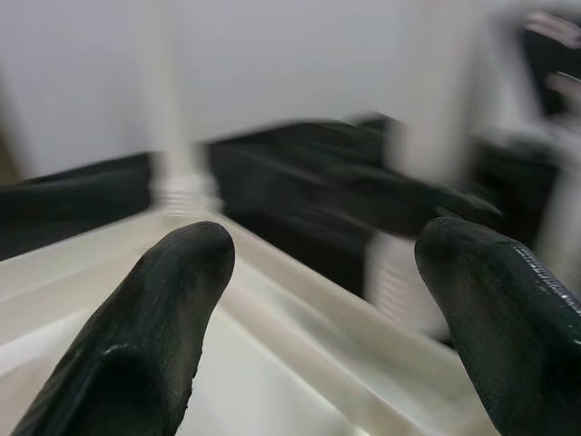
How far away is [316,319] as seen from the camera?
0.26 meters

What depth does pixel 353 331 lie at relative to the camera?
249 mm

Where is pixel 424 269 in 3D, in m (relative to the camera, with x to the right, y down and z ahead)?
(0.035, 0.015, 0.098)

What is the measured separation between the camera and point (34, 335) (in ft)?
0.85

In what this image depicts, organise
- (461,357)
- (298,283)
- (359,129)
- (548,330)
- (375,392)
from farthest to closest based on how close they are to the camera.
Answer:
1. (359,129)
2. (298,283)
3. (375,392)
4. (461,357)
5. (548,330)

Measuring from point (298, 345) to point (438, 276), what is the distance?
0.17 metres

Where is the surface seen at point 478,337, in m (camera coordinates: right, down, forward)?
(0.036, 0.025, 0.073)

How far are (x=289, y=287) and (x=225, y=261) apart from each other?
0.654 ft

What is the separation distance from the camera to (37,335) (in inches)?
10.20

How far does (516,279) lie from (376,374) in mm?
184

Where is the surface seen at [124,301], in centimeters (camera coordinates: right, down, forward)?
(-2.8, 1.5, 6.2)

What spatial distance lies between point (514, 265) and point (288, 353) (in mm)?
196

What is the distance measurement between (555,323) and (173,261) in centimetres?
6.7

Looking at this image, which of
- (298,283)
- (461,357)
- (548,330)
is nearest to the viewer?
(548,330)

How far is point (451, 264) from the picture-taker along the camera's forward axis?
0.08 metres

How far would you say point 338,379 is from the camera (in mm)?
224

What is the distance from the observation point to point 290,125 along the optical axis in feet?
2.43

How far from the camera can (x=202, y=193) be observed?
1.184ft

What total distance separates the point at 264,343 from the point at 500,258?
0.666ft

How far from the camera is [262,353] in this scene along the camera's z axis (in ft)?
0.79

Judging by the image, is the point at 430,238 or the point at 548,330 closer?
the point at 548,330

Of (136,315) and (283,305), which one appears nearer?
(136,315)

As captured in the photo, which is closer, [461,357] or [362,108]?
[461,357]
